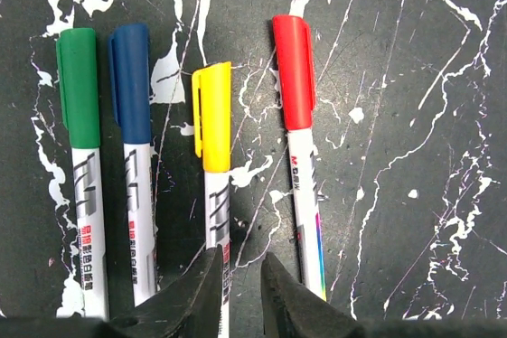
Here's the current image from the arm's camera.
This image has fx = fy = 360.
| the yellow cap at 211,81 real-world length | 39mm. |
| grip width for the yellow cap at 211,81 | 14mm. |
| the yellow cap at 211,81 observed depth | 128mm. |
| range the pen at 77,43 to the yellow cap at 211,81 | 48mm. |
| camera-to-pen at 77,43 distance | 122mm. |
